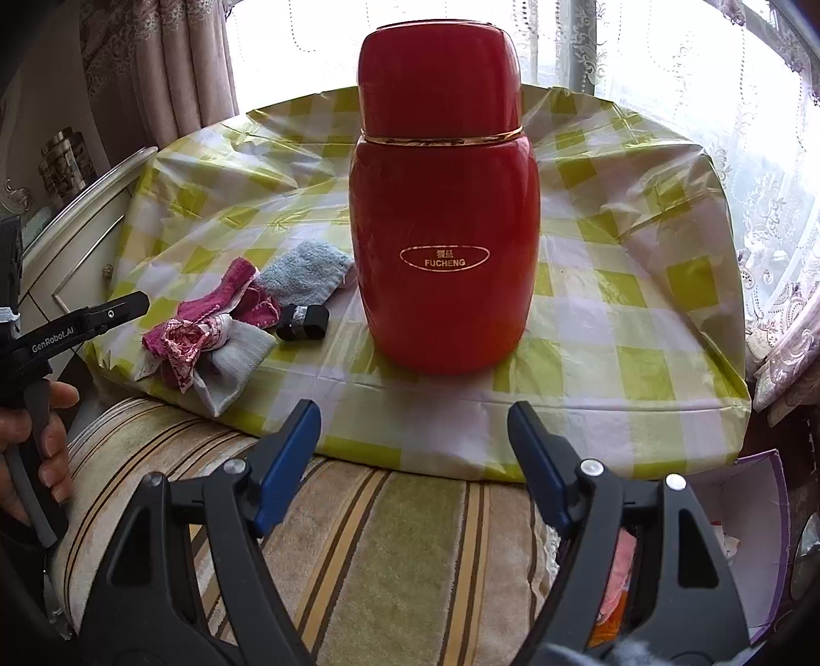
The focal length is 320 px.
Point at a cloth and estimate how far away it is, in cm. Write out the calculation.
Position in the image: (306, 273)
Edges: (279, 302), (331, 244)
Size in the image = sqrt((331 - 279)^2 + (302 - 244)^2) = 78 px
True size: about 7.9 cm
Depth = focal length * true size / size in the image = 320 * 7.9 / 78 = 32.4 cm
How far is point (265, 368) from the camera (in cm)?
25.4
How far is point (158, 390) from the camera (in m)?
0.243
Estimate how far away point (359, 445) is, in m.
0.203
